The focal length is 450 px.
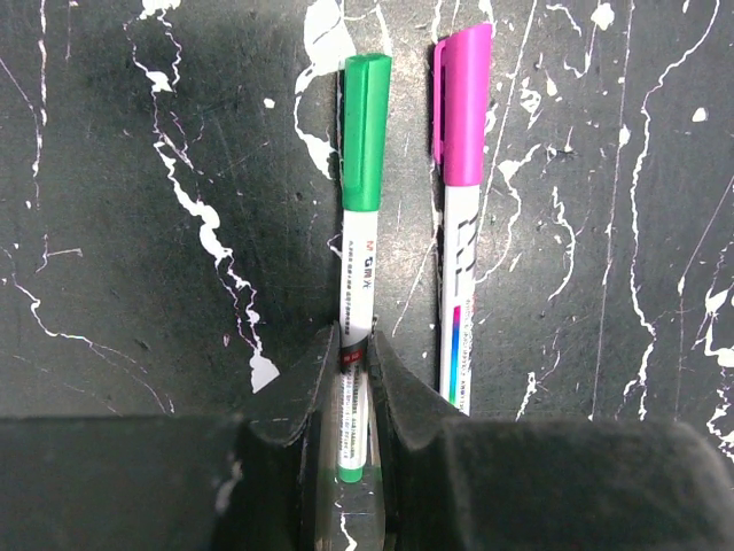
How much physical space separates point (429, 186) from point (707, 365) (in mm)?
146

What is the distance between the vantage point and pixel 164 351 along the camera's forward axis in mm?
143

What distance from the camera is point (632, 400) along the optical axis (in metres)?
0.184

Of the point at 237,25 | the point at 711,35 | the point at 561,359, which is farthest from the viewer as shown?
the point at 561,359

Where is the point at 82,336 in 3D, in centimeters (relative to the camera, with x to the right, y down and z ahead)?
(-8.5, 1.8, 13.7)

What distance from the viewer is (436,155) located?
0.427ft

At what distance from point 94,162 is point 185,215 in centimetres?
2.7

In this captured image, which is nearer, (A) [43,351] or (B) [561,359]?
(A) [43,351]

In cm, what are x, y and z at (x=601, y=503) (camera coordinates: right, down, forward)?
(1.6, 1.5, 3.0)

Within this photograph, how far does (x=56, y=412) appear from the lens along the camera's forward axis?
0.144 meters

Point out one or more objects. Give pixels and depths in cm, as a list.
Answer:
- purple cap (462,103): 12.1 cm
- green cap (367,69): 10.9 cm

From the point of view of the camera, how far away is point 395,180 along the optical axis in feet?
0.444

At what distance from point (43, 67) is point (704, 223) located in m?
0.211

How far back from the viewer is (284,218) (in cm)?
13.4

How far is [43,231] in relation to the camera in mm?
124

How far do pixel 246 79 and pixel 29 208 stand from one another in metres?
0.069

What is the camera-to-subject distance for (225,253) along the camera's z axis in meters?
0.135

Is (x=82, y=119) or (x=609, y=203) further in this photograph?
(x=609, y=203)
